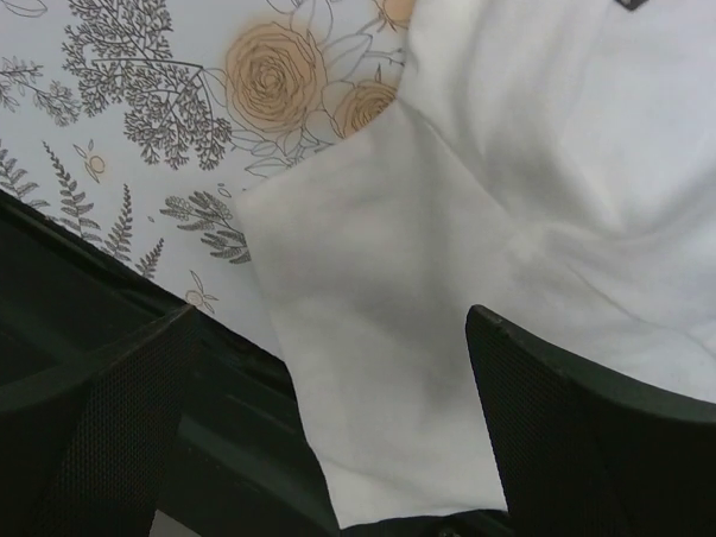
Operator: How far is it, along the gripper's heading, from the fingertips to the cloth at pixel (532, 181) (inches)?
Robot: 1.8 inches.
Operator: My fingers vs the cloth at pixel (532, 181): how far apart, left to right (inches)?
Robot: 2.8 inches right.
